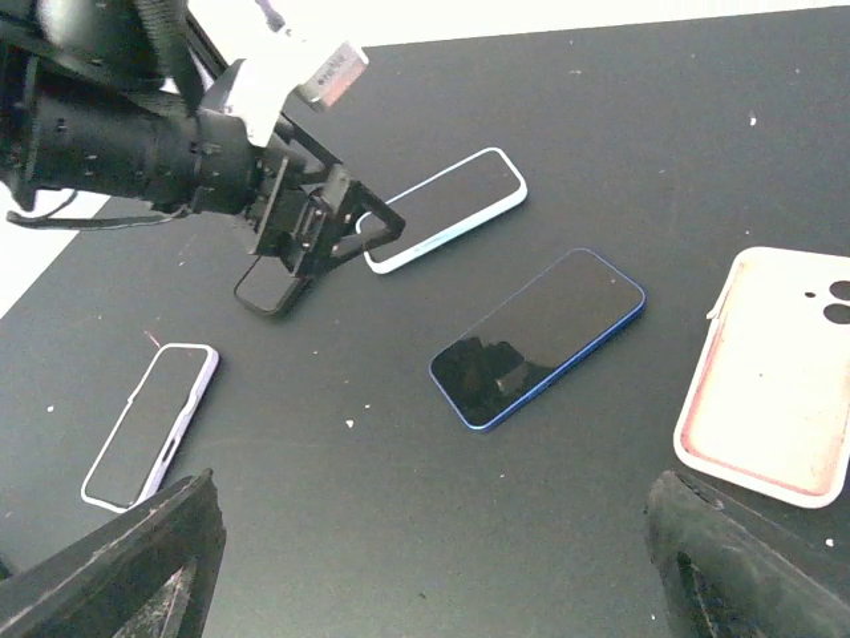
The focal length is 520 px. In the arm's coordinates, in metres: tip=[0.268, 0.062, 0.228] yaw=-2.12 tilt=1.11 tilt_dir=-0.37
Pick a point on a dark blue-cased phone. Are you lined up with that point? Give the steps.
Dark blue-cased phone: at (559, 318)
Spot straight below the gripper: (579, 623)
Error right in the picture ≈ 0.018 m, ignoring height (the point only appears left of the landing spot because of the viewpoint)
Error up in the picture ≈ 0.182 m
Picture right, in the arm's axes = (cos(yaw), sin(yaw)) = (cos(-2.12), sin(-2.12)) = (-0.522, -0.853)
Picture up, in the arm's axes = (-sin(yaw), cos(yaw)) = (0.853, -0.522)
Move = error right × picture right + error up × picture up = 0.018 × (-0.522, -0.853) + 0.182 × (0.853, -0.522) = (0.146, -0.110) m
Target = tip + move = (0.268, 0.062) + (0.146, -0.110) = (0.414, -0.048) m
Length of the move = √(0.146² + (-0.110)²) = 0.183 m
Lined up (within 0.02 m)? 0.183 ≥ 0.02, so no
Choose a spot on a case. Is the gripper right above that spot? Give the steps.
Case: at (763, 419)
Spot straight below the gripper: (579, 623)
Error right in the picture ≈ 0.114 m
Error up in the picture ≈ 0.092 m
Picture right, in the arm's axes = (cos(yaw), sin(yaw)) = (cos(-2.12), sin(-2.12)) = (-0.522, -0.853)
Picture up, in the arm's axes = (-sin(yaw), cos(yaw)) = (0.853, -0.522)
Move = error right × picture right + error up × picture up = 0.114 × (-0.522, -0.853) + 0.092 × (0.853, -0.522) = (0.019, -0.145) m
Target = tip + move = (0.268, 0.062) + (0.019, -0.145) = (0.287, -0.083) m
Length of the move = √(0.019² + (-0.145)²) = 0.146 m
Lined up (within 0.02 m)? 0.146 ≥ 0.02, so no
